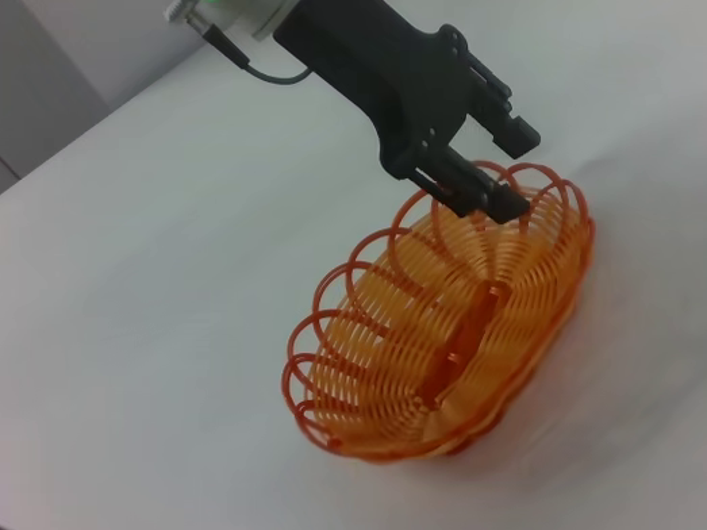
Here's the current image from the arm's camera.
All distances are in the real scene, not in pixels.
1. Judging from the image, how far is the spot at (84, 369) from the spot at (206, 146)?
about 24.2 cm
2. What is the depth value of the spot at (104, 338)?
about 59.9 cm
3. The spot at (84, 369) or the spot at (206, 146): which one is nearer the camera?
the spot at (84, 369)
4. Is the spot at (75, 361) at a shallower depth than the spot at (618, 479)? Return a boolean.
false
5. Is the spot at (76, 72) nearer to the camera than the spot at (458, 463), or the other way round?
the spot at (458, 463)
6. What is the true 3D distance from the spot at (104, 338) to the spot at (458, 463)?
about 31.5 cm
